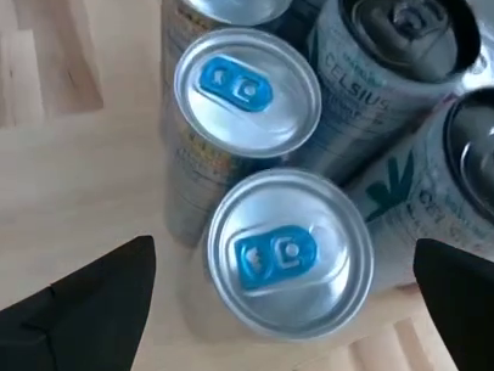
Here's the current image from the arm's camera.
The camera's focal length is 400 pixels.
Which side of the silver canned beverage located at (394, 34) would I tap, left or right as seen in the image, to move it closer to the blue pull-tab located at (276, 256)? Right.
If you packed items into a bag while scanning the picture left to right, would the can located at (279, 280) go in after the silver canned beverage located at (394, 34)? No.
